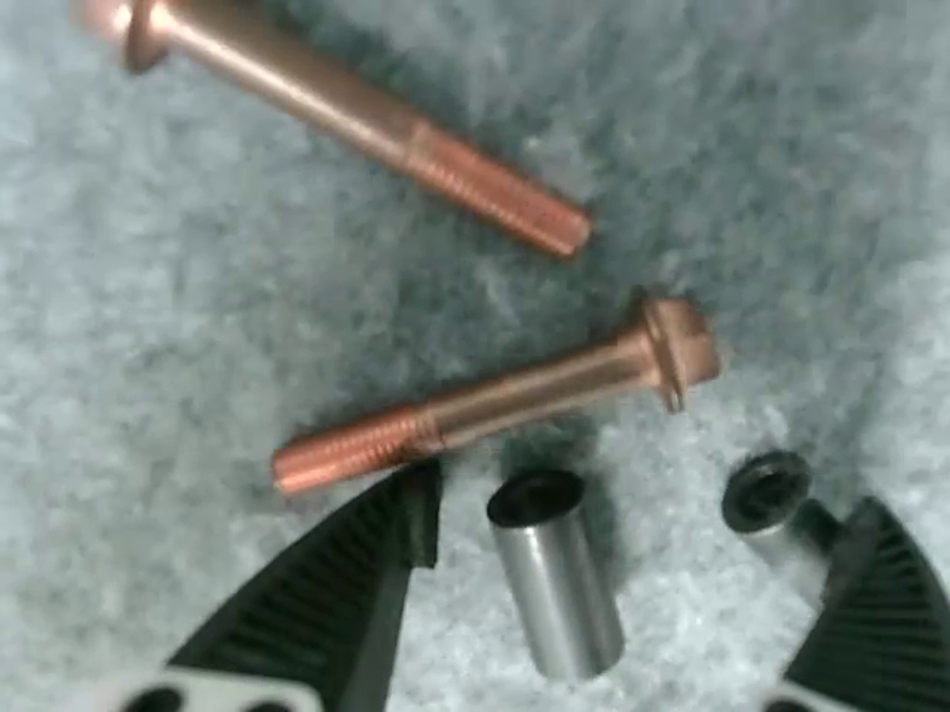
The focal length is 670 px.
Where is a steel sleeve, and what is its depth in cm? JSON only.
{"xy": [552, 586], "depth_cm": 11.5}
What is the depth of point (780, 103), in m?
0.100
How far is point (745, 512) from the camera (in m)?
0.120
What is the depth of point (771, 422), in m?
0.118
